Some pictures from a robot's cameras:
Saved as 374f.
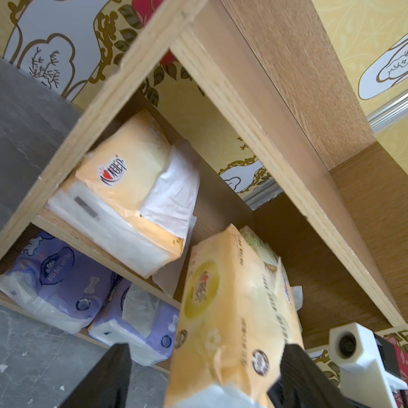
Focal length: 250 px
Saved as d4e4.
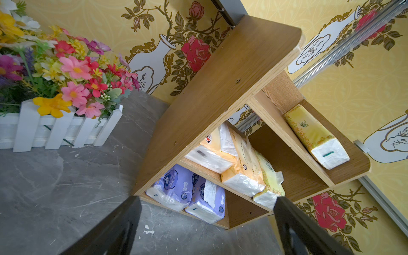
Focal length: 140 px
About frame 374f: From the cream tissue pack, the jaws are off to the right as seen in the photo.
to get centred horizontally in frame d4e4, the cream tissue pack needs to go left.
